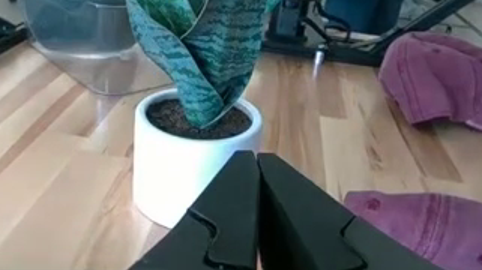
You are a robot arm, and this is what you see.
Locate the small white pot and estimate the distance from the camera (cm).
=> [194, 150], 33.4 cm
